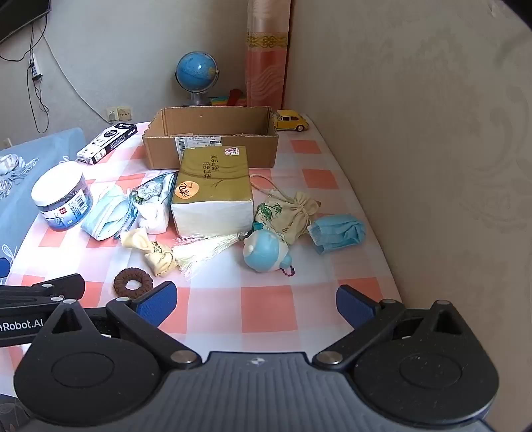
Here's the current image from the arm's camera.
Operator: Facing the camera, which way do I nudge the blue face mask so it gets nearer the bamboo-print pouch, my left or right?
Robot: Left
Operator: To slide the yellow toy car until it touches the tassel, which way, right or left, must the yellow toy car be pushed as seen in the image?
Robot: Left
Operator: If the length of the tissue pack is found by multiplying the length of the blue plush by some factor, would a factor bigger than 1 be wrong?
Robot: No
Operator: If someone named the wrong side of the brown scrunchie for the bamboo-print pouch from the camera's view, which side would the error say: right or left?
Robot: Left
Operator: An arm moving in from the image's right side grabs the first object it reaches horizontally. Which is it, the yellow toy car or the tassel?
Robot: The yellow toy car
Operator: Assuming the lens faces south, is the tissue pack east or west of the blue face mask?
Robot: West
